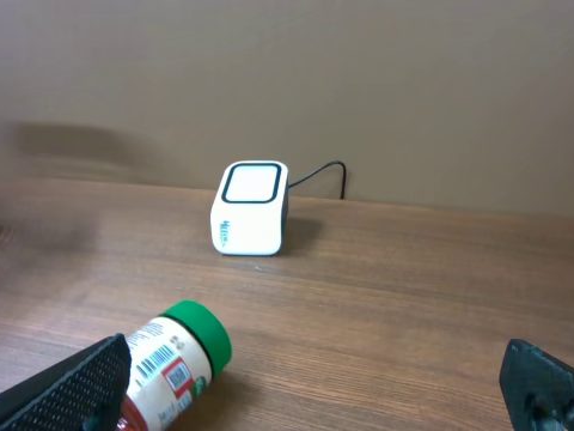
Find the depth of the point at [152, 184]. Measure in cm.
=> 76.3 cm
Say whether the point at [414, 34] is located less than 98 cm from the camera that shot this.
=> yes
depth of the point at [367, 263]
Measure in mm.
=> 466 mm
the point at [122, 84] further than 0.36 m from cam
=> yes
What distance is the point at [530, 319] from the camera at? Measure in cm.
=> 36.1 cm
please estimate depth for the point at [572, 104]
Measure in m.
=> 0.484 m
